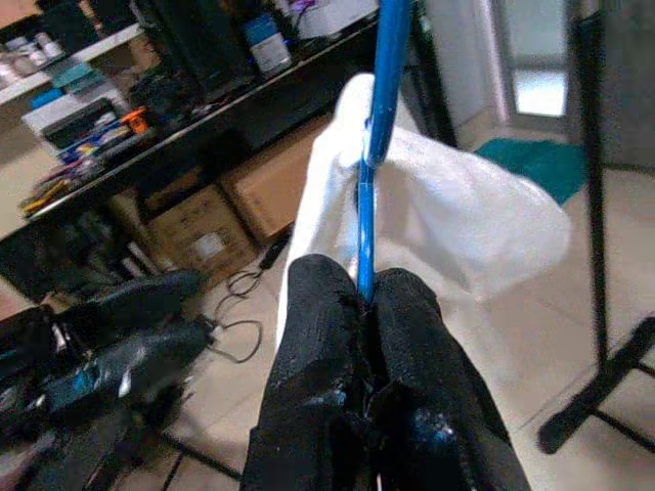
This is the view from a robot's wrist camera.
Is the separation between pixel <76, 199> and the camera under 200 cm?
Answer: Yes.
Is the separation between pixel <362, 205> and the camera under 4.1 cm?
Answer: No.
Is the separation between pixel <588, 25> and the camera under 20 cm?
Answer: No.
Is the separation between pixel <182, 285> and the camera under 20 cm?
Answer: No.
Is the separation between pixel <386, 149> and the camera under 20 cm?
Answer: Yes.
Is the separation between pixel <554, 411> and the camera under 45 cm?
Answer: No.
